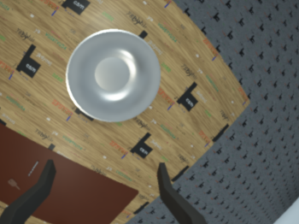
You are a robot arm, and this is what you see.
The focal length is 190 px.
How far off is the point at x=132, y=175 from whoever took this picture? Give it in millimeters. 487
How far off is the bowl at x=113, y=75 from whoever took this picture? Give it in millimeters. 389
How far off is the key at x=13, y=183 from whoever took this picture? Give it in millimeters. 397
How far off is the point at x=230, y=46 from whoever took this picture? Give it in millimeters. 1456
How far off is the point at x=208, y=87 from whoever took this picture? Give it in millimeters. 460
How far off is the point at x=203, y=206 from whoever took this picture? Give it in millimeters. 2025
